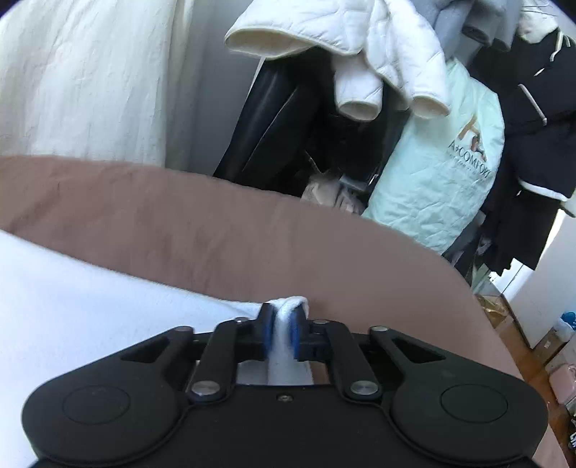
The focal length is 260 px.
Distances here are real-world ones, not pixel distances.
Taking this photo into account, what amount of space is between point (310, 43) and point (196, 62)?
241 mm

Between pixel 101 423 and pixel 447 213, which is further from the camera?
pixel 447 213

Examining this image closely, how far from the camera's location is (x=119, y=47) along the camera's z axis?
12.96 inches

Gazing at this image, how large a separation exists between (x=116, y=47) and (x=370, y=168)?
673 millimetres

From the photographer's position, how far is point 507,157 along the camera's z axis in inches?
27.53

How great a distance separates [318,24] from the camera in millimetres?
358

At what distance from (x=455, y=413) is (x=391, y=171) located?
68.9 cm

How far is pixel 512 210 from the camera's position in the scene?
2.685 feet

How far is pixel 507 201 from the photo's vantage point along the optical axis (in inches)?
32.27

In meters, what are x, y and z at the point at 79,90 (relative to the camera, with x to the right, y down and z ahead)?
(-0.397, -0.311, 0.338)

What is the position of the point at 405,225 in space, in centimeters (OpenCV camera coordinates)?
(33.0, -6.8, 68.7)

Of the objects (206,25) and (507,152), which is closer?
(206,25)

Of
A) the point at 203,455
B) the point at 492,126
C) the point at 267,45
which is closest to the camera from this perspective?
the point at 203,455

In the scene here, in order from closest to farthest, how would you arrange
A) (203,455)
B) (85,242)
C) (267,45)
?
(203,455)
(85,242)
(267,45)

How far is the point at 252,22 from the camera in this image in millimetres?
341

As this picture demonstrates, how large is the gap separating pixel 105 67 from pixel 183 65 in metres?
0.162

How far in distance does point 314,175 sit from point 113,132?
521mm

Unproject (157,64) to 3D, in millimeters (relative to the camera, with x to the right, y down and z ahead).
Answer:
(-237, -346, 374)

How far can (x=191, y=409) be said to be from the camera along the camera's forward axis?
0.049m

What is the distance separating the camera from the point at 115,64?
0.343 metres

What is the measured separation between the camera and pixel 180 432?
42 millimetres

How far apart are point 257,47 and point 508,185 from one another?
101.9 cm
